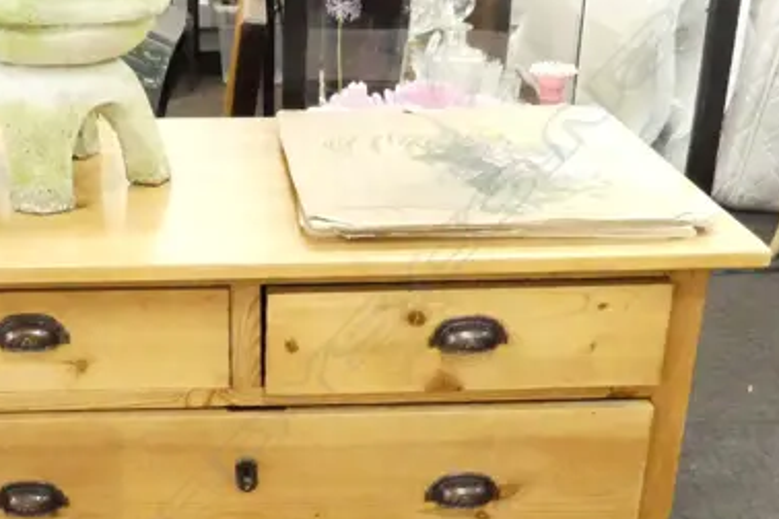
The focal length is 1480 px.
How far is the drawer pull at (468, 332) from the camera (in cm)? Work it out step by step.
Edge pixels: (429, 338), (507, 332)
True size ≈ 8.9 cm
Apparent size = √((507 - 429)² + (338 - 332)²) = 78 px
Distance = focal length × true size / apparent size = 1480 × 8.9 / 78 = 168.9 cm
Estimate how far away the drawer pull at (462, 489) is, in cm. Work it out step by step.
Edge pixels: (425, 492), (500, 492)
True size ≈ 8.6 cm
Apparent size = 500 - 425 = 75 px
Distance = focal length × true size / apparent size = 1480 × 8.6 / 75 = 169.7 cm
